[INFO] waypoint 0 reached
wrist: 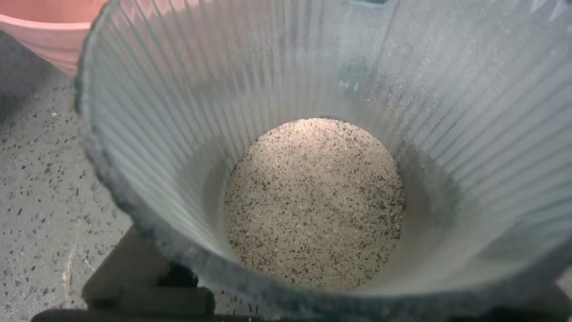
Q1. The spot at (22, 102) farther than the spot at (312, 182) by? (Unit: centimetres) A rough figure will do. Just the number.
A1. 4

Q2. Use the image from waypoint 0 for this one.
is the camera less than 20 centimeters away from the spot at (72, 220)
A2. Yes.

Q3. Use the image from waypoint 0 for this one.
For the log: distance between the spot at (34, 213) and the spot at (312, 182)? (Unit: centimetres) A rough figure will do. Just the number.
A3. 14

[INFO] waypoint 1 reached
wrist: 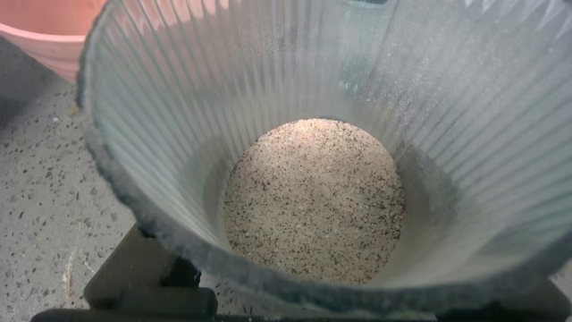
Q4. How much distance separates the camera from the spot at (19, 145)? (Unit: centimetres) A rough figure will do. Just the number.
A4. 17

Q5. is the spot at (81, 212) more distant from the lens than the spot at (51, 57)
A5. Yes.

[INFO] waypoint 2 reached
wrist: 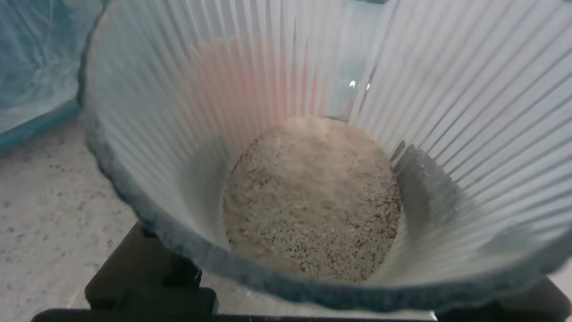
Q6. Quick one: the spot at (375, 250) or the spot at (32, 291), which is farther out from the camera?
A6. spot at (32, 291)

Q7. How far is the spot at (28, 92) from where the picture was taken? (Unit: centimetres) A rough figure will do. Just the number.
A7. 17

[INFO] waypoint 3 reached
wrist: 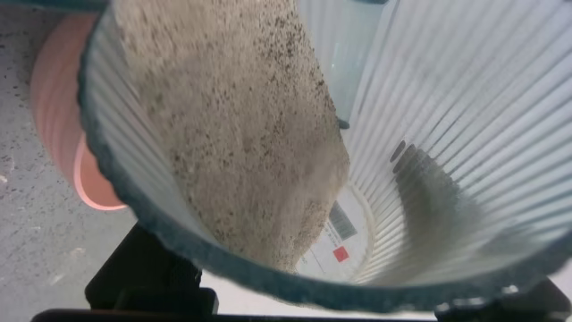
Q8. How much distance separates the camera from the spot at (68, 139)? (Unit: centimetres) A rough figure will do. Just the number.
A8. 13

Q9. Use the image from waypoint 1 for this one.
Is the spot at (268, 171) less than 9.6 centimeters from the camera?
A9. No.

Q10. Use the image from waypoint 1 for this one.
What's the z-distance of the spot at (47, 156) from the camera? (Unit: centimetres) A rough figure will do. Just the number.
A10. 17

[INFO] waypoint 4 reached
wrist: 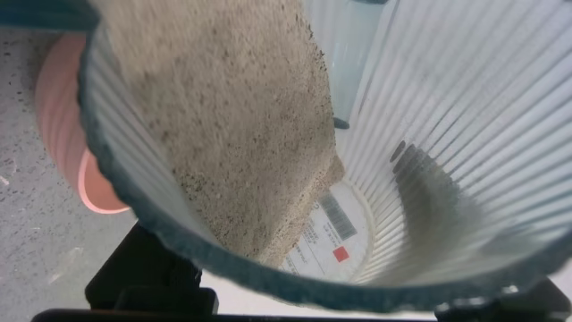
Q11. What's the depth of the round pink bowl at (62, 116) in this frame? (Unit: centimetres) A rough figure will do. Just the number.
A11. 13

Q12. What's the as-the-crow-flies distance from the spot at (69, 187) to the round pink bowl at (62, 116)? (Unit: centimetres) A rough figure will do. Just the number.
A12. 16

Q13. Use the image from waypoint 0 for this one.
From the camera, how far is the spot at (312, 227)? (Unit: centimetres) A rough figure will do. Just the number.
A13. 14

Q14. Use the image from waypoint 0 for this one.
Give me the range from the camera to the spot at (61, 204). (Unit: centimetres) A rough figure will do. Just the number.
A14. 15

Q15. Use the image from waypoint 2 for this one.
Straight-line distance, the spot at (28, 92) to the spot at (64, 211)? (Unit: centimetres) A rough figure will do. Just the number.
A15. 8

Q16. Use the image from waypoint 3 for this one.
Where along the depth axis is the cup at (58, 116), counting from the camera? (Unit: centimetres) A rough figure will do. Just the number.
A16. 13

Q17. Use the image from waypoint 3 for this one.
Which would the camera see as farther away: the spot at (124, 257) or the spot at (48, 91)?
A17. spot at (48, 91)

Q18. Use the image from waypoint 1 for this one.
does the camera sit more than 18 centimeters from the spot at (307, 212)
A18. No.

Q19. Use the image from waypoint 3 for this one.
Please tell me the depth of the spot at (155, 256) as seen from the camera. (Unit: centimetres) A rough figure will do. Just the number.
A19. 8

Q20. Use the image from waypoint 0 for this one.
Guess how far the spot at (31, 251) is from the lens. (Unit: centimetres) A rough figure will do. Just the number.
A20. 14

